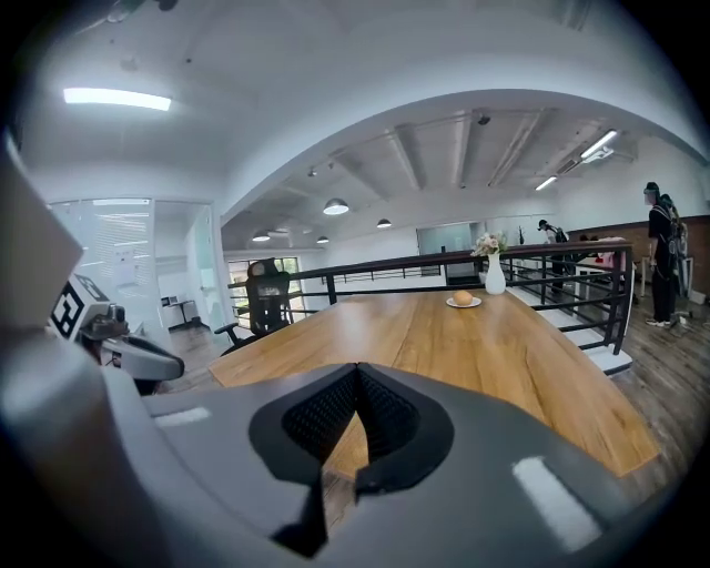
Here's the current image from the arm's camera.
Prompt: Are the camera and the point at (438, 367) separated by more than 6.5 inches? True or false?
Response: true

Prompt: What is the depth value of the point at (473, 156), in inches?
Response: I'd estimate 126.3 inches.

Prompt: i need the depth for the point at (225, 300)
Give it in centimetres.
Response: The point at (225, 300) sits about 234.9 centimetres away.

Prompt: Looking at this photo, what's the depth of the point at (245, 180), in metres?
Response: Around 1.898 metres.

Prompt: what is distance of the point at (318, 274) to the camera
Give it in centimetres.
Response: It's 157.8 centimetres away.

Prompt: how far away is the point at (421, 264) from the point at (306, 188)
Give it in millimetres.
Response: That's roughly 4652 millimetres.

